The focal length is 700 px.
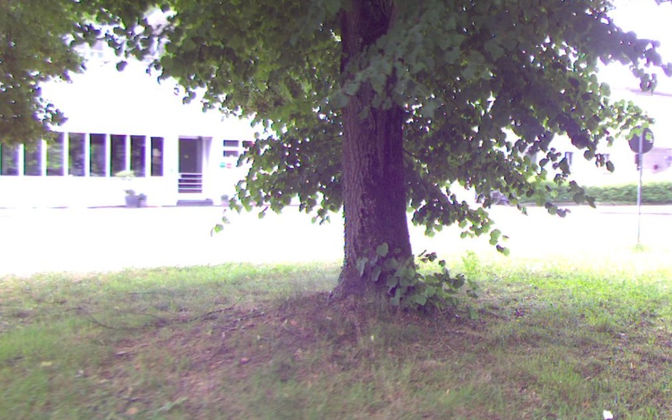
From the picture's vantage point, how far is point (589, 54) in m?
4.38

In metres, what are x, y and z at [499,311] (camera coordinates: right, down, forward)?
(1.68, 1.01, 7.10)

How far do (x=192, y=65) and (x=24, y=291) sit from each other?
3243 mm

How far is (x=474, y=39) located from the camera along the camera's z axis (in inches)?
209

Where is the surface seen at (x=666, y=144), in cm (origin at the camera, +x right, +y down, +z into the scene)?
(2553, -487, 5093)

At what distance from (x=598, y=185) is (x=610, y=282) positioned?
1191 inches

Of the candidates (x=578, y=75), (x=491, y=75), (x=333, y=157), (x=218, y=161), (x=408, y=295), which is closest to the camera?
(x=491, y=75)

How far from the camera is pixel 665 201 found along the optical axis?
38593 mm

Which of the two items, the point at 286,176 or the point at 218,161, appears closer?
the point at 286,176

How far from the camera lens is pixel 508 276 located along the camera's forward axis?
31.4 ft

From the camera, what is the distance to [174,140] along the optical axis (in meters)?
28.7

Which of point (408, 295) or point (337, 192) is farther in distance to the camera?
point (337, 192)

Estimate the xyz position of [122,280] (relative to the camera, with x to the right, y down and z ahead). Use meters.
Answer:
(-2.54, 0.82, 9.23)

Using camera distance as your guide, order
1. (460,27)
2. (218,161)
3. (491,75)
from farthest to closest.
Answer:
1. (218,161)
2. (491,75)
3. (460,27)

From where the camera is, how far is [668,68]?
13.8 ft

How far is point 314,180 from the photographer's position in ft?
24.4

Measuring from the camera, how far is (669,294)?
872 centimetres

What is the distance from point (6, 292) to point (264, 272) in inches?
114

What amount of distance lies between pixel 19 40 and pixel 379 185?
4.01 metres

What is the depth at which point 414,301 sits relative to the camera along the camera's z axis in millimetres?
6002

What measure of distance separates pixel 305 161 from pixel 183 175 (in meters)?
26.4

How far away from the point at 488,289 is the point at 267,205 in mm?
2779

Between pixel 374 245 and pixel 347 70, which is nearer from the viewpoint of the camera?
pixel 347 70
